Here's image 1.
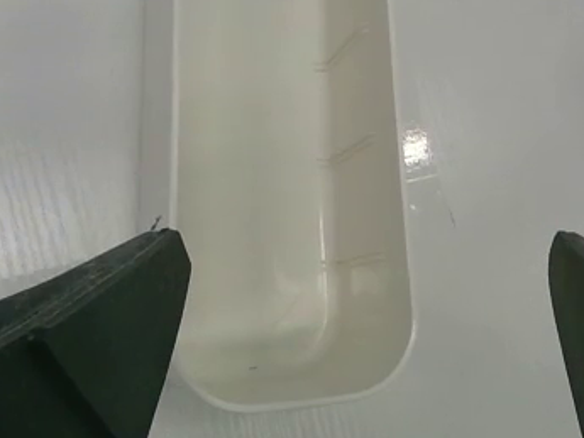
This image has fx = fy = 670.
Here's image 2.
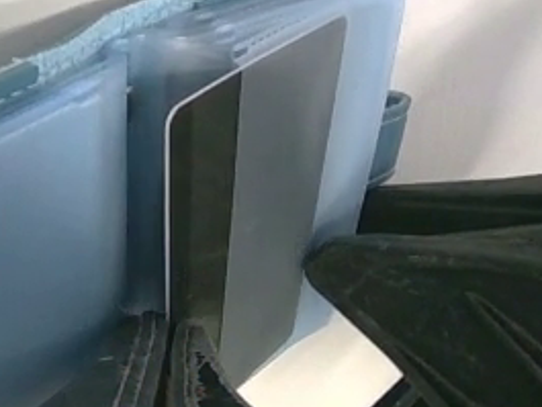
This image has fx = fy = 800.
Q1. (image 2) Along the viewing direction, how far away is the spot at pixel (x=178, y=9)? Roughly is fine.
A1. about 14 cm

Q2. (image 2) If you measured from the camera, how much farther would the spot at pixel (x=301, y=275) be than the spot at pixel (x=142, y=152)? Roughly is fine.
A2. about 6 cm

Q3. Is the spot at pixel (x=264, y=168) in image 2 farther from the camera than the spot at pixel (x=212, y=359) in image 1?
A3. no

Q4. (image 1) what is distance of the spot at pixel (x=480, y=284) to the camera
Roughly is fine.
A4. about 39 cm

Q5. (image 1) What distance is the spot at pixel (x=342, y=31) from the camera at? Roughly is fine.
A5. about 35 cm

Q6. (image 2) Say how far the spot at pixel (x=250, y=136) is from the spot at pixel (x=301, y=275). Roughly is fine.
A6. about 6 cm

